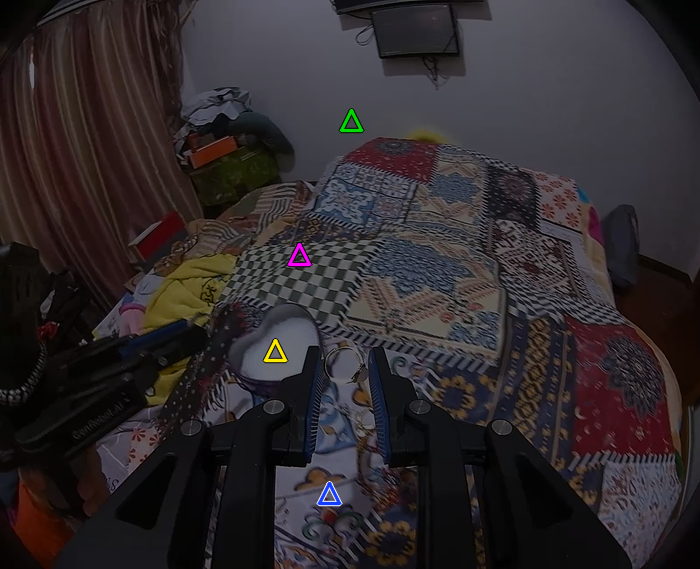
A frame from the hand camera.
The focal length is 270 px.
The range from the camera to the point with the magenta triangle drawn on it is 0.389 metres.
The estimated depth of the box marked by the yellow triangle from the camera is 0.268 metres.
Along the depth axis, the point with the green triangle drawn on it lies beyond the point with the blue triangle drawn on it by 1.146 metres.
